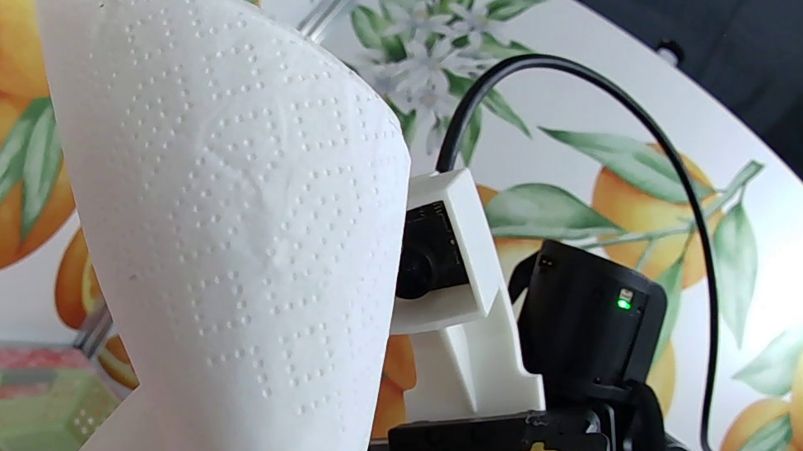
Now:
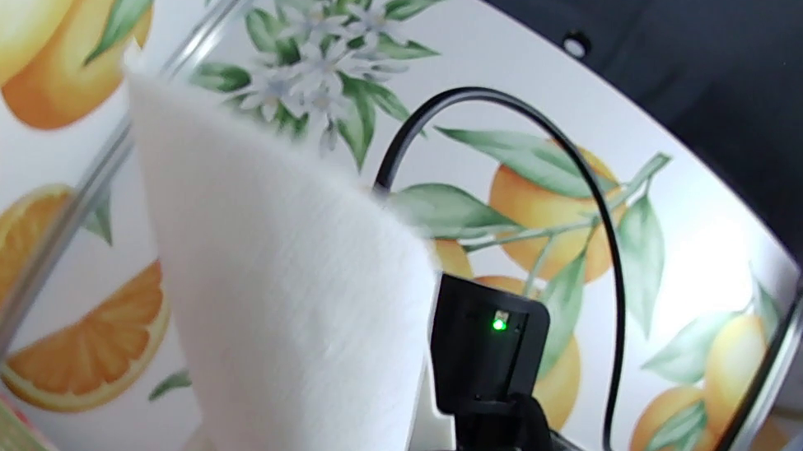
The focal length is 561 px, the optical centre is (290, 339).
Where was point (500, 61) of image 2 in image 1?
[600, 63]
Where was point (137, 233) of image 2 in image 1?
hidden
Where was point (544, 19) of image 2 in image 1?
[638, 25]
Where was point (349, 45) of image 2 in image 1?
[454, 44]
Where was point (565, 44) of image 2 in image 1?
[659, 51]
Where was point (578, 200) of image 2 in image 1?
[676, 205]
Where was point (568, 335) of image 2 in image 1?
[665, 341]
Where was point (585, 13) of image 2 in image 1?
[676, 22]
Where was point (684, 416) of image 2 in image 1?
[771, 429]
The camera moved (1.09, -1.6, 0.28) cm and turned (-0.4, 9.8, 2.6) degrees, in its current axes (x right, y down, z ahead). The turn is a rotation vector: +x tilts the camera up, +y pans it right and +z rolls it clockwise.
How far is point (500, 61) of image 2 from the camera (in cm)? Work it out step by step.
Match in image 1: (600, 63)
Lens distortion: too large to triangulate
Depth by eye ≈ 69.7 cm
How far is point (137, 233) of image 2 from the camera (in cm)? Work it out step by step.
Match in image 1: hidden, so can't triangulate
Depth by eye ≈ 78.6 cm
